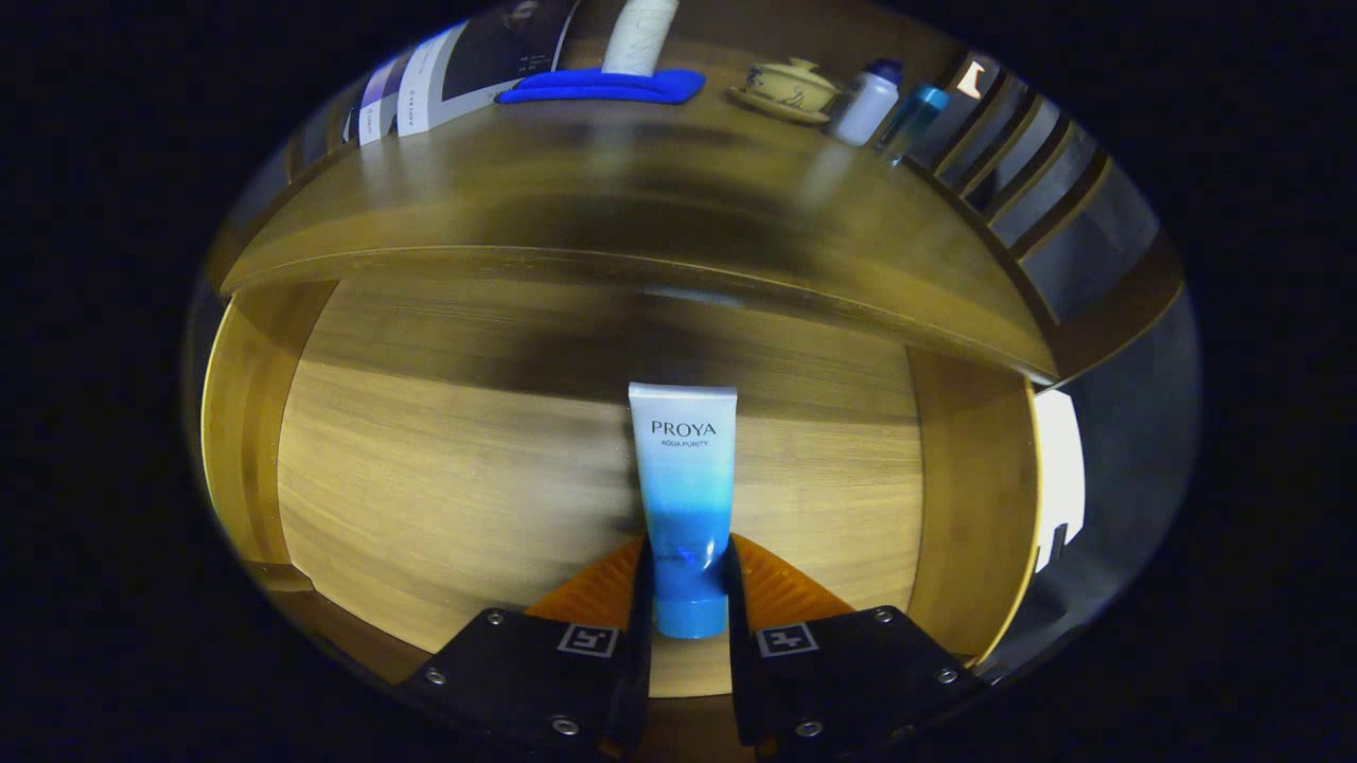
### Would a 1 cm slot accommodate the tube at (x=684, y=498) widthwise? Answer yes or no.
No.

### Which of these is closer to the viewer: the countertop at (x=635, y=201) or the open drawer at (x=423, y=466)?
I'd say the countertop.

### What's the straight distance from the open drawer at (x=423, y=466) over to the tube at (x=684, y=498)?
The distance is about 15.5 cm.

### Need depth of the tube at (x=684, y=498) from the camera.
Its depth is about 11.9 cm.

